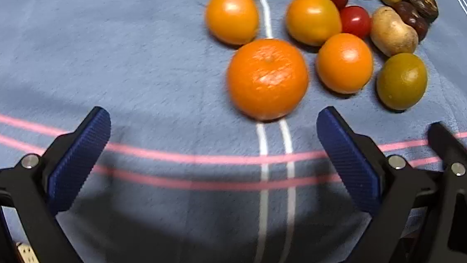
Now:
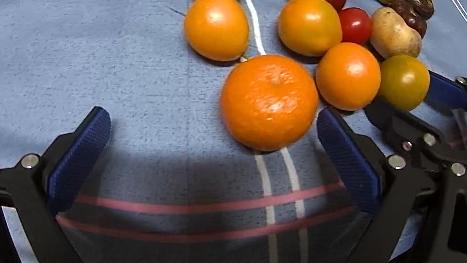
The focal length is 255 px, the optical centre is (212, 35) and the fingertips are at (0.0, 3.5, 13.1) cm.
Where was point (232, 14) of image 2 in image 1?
[244, 5]
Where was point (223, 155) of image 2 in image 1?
[230, 121]
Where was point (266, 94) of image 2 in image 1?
[258, 68]
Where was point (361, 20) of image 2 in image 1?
[360, 17]
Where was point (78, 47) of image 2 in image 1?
[116, 29]
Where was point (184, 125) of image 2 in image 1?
[199, 94]
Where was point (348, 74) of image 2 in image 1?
[343, 60]
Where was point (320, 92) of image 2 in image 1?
[319, 77]
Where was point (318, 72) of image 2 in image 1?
[317, 59]
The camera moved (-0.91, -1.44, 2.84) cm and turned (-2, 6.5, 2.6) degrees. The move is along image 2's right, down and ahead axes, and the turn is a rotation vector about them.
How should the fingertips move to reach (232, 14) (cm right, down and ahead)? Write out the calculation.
Match in image 1: (244, 5)
Lens distortion: small
Corrected for the turn = (244, 5) rotated by (2, -6.5, -2.6) degrees = (213, -5)
Disparity in x = 213 - 232 = -19 px
Pixels from centre = 213 - 212 = 1 px
Depth = (focal length * move right - pixels from centre * move ahead) / disparity = (255 * (-0.91) - 1 * 2.84) / (-19) = (-232.05 - 2.84) / (-19) = -234.89 / (-19) = 12.4 cm
Right of the camera = (x - centre x) * depth / focal length = (232 - 212) * 12.4 / 255 = 1.0 cm
Down from the camera = (y - centre y) * depth / focal length = (14 - 35) * 12.4 / 255 = -1.0 cm
Offset = (right, down, depth) - fingertips = (1.0, -1.0, 12.4) - (0.0, 3.5, 13.1) = (1.0, -4.5, -0.7) cm
Between the fingers? no
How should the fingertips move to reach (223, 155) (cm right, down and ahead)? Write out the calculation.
Match in image 1: (230, 121)
Lens distortion: too large to triangulate
Estimated depth ~ 11.4 cm
Right of the camera ~ 0.6 cm
Down from the camera ~ 5.8 cm
Offset = (right, down, depth) - fingertips = (0.6, 5.8, 11.4) - (0.0, 3.5, 13.1) = (0.6, 2.3, -1.7) cm
Between the fingers? no
